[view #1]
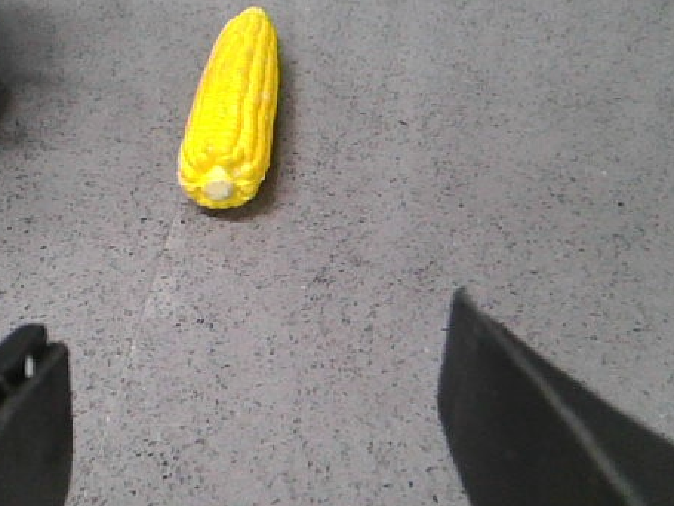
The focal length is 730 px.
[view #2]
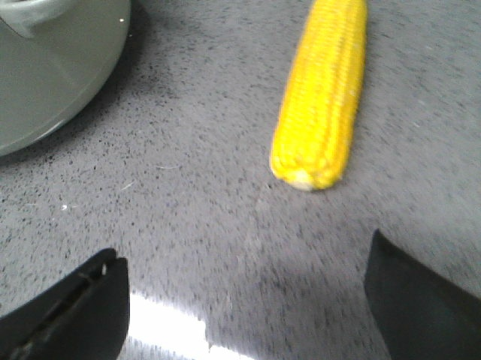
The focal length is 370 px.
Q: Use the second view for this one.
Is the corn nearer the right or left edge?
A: Right
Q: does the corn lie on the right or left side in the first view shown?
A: Left
